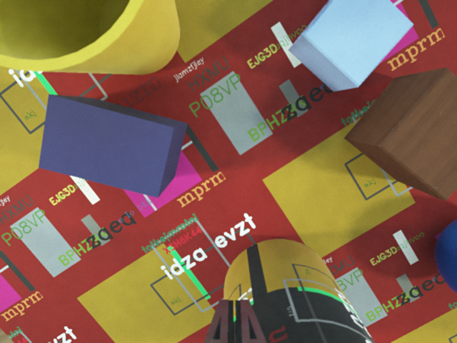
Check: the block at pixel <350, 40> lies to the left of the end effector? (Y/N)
N
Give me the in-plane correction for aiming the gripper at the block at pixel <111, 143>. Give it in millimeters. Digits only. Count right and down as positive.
[-59, -64]
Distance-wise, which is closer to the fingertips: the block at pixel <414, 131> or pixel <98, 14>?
block at pixel <414, 131>
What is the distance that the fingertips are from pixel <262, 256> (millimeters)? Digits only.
64
